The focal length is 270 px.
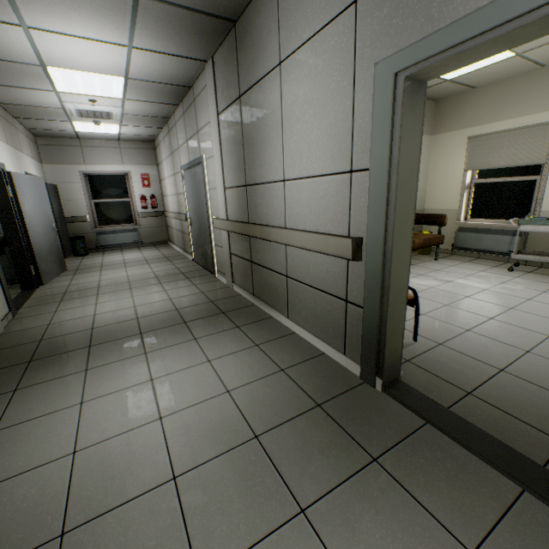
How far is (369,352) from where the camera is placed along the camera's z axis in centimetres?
210

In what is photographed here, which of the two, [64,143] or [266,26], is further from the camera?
[64,143]

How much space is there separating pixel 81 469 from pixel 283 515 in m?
1.19

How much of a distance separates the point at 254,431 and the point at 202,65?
15.1 ft

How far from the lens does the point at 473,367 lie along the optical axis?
2309 millimetres

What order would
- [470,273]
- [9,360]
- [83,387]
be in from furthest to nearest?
[470,273] → [9,360] → [83,387]

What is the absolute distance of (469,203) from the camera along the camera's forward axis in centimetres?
589

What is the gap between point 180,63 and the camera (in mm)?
3807

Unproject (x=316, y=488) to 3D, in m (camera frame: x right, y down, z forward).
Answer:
(0.22, 1.11, 1.42)

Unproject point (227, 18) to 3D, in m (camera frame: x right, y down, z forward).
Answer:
(-0.50, -2.73, 2.93)

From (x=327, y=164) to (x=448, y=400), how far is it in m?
1.97

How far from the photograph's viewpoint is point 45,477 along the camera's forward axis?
5.06 ft

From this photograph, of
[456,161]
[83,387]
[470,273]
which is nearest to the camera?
[83,387]

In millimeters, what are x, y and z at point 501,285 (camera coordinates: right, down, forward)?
(3455, 163, 4180)

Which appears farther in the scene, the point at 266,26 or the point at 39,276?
the point at 39,276

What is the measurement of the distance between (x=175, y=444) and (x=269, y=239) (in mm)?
2092

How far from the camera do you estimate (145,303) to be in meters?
4.13

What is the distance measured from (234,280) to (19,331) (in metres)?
2.80

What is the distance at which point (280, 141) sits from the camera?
269cm

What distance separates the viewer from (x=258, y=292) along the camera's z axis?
3.77 m

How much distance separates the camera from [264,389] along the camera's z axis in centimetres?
216

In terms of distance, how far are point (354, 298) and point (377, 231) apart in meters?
0.60

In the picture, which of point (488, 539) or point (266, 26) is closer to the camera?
point (488, 539)
